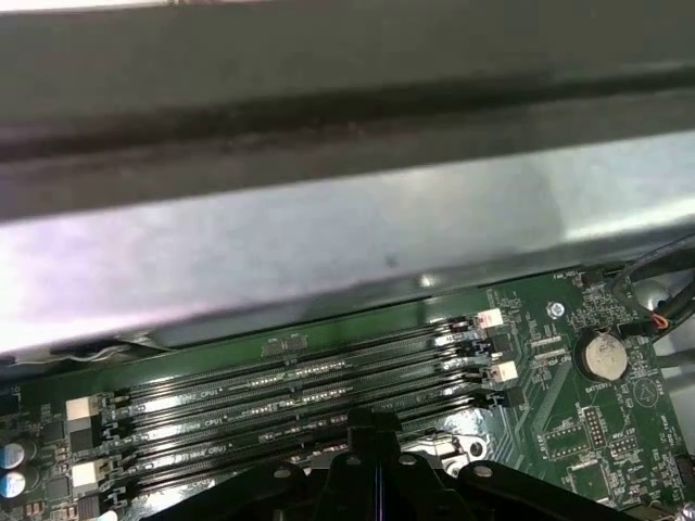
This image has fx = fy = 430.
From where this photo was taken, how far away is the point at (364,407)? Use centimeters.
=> 17.0
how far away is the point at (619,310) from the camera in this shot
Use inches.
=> 7.8
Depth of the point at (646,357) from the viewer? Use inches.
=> 7.7
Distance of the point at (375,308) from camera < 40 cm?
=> yes
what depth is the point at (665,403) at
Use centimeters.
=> 19.2
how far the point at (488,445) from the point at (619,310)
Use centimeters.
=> 9.0
